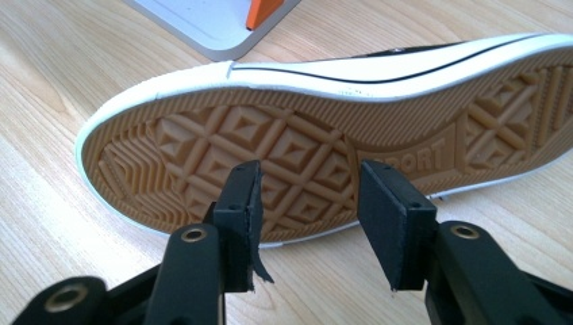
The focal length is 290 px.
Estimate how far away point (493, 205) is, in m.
0.174
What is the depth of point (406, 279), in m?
0.076
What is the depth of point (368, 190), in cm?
9.3
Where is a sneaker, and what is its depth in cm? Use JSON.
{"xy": [454, 111], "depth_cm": 12.9}
